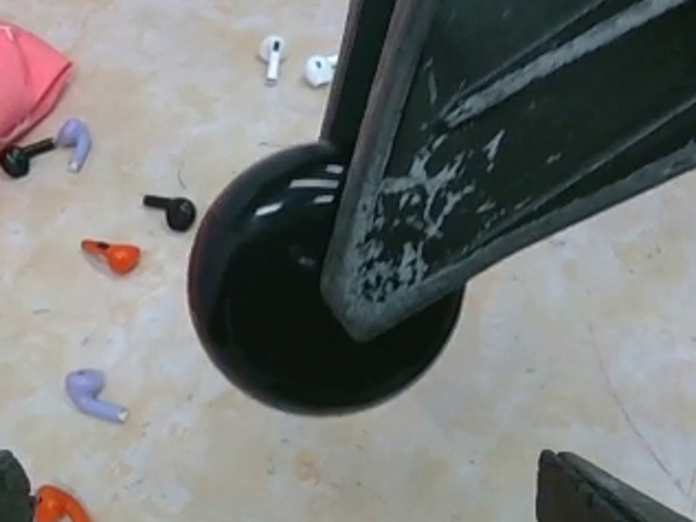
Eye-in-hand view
Measured from the camera, the farther of the surface at (486, 84) and the surface at (622, 369) is the surface at (622, 369).
The distance from the camera to the surface at (304, 82) is 495 millimeters.
When the surface at (51, 498) and the surface at (14, 86) are compared by distance to the camera, the closer is the surface at (51, 498).
In this image, the depth of the surface at (321, 82) is roughly 489 millimeters.
The surface at (411, 194) is at a depth of 132 millimeters.
Measured in 3D, the distance from the surface at (321, 82) to the surface at (486, 84) is 369 millimeters.
The direct distance between the surface at (304, 82) and the surface at (411, 194) works out to 375 millimeters.
